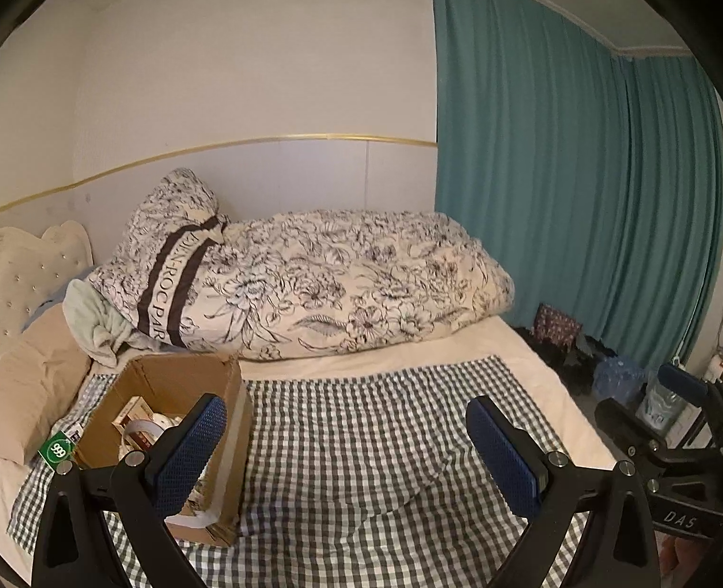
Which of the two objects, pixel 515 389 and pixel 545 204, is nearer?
pixel 515 389

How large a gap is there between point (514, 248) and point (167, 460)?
1.790 m

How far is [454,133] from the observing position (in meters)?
1.243

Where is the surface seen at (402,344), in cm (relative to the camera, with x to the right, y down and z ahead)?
(10.6, 13.2, 75.0)

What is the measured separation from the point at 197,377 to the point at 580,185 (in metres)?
2.122

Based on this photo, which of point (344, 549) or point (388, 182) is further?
point (388, 182)

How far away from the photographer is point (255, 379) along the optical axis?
0.607m

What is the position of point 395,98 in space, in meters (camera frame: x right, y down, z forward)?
(0.168, -0.906, 1.133)

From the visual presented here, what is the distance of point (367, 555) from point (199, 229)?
0.870 metres

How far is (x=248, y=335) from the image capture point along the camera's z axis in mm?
623

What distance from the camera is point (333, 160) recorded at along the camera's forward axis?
48.41 inches

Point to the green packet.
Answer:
(57, 450)

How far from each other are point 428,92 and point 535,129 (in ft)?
2.203

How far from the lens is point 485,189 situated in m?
1.385

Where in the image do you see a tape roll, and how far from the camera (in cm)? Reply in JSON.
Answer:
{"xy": [141, 430], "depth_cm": 34.0}

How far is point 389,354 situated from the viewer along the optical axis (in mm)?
712

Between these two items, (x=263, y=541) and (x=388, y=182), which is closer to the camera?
(x=263, y=541)

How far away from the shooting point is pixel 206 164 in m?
1.149

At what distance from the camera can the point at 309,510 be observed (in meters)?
0.327
